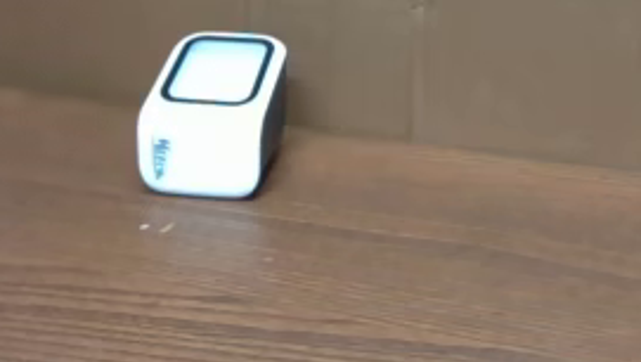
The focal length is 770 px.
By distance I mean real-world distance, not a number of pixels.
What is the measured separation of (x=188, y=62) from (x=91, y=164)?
0.11 m

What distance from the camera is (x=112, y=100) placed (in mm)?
760

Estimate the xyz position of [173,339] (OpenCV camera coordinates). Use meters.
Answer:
(-0.076, 0.083, 0.416)

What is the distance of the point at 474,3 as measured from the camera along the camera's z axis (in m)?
0.59

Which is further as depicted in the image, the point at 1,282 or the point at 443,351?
the point at 1,282

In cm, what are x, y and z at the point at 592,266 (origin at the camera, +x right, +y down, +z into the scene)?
(17.1, 5.3, 46.8)

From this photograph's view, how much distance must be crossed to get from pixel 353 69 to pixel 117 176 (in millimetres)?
208

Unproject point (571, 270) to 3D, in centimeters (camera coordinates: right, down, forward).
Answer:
(15.7, 5.6, 46.6)

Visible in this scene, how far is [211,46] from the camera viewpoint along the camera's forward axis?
0.60 m

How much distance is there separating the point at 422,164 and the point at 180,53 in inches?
8.10

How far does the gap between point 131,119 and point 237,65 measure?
0.550ft

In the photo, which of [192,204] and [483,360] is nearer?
[483,360]

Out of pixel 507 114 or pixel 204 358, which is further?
pixel 507 114

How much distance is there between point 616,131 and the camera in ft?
1.92

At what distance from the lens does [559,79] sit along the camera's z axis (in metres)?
0.58

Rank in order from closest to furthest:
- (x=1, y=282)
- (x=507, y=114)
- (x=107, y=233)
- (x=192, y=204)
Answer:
(x=1, y=282) → (x=107, y=233) → (x=192, y=204) → (x=507, y=114)

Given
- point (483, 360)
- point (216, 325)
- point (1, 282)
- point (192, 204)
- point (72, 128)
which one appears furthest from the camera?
point (72, 128)

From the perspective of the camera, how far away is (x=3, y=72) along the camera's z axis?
2.622ft

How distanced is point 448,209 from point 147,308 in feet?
0.71

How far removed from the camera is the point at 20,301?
0.45m

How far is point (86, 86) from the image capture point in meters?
0.77

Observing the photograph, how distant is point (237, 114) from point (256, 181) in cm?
4.8

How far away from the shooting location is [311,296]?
448mm
